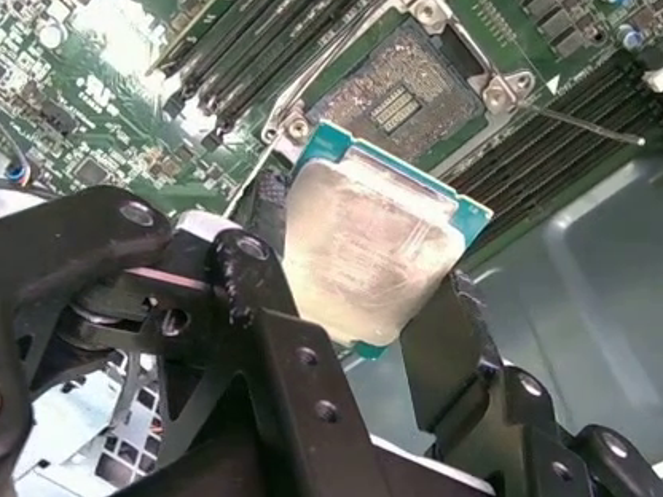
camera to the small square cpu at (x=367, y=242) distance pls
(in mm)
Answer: That's 144 millimeters.
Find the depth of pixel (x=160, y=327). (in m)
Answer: Around 0.106 meters.
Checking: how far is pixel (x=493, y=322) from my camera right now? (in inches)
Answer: Approximately 11.3 inches.
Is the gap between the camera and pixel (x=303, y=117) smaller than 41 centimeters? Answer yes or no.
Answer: yes
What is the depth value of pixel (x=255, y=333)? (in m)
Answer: Looks like 0.088 meters.
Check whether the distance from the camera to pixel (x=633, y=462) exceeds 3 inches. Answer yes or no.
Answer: yes
